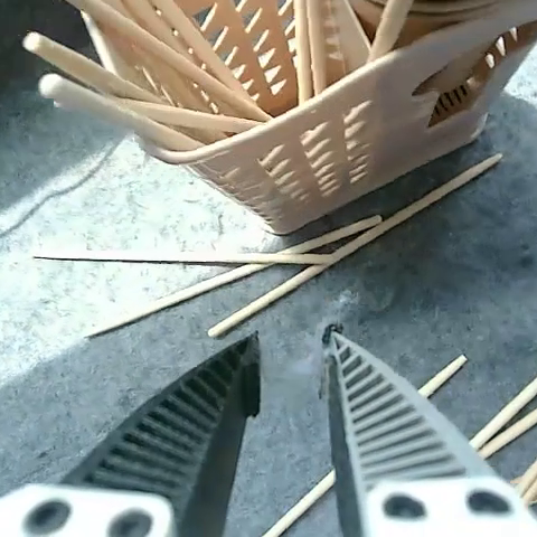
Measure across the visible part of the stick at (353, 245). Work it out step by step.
True span ≈ 18.7 cm
Opposite edges: (209, 335), (500, 155)
Span in the image = √((500 − 209)² + (335 − 155)²) = 342 px
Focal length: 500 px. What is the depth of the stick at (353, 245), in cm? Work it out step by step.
Depth = focal length × true span ÷ span in the image = 500 × 18.7 ÷ 342 = 27.3 cm
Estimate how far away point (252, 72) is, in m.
0.241
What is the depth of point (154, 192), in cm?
30.6
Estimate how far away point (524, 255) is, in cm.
26.1
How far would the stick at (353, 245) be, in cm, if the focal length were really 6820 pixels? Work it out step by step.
Depth = focal length × true span ÷ span in the image = 6820 × 18.7 ÷ 342 = 372.9 cm
